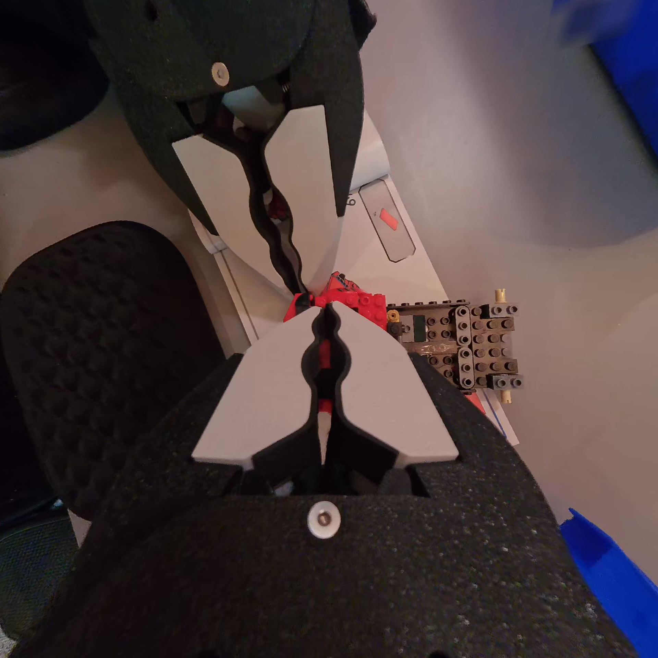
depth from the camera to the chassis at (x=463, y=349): 0.161 m
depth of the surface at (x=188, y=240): 0.189 m
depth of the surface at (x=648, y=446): 0.162 m
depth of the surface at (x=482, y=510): 0.054 m
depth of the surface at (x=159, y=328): 0.169 m
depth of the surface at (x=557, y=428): 0.166 m
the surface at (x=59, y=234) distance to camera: 0.196 m
